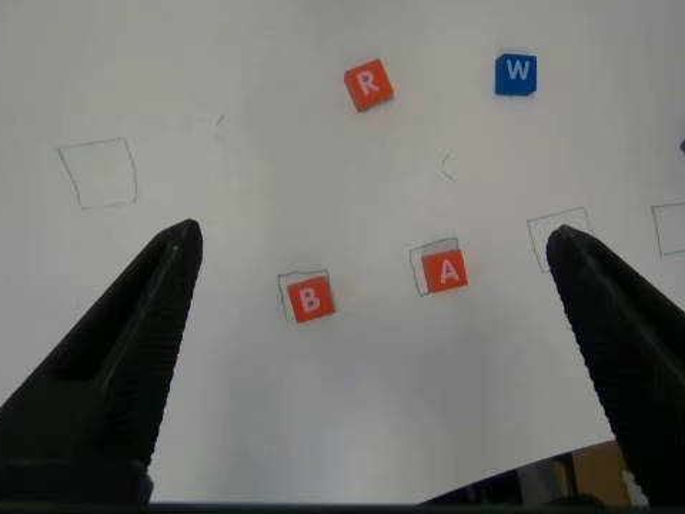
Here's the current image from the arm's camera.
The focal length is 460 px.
So how far is the spot at pixel <433, 411> from the spot at pixel <303, 367>? (in cm) Roughly is fine. -> 12 centimetres
How far is the spot at pixel <287, 77> located from the spot at pixel <497, 471>? (in cm) Roughly is fine. -> 37 centimetres
If you measured from the camera, would the spot at pixel <525, 102> or the spot at pixel <24, 97> be closer? -> the spot at pixel <24, 97>
Looking at this photo, what's the depth of the spot at pixel <303, 367>? (in cm) Roughly is fine. -> 37 centimetres
What distance separates the spot at pixel <140, 196> from the camera? (in cm) Roughly is fine. -> 35 centimetres
How far does the camera sit from the spot at pixel <287, 77>? (in cm) Roughly is fine. -> 37 centimetres
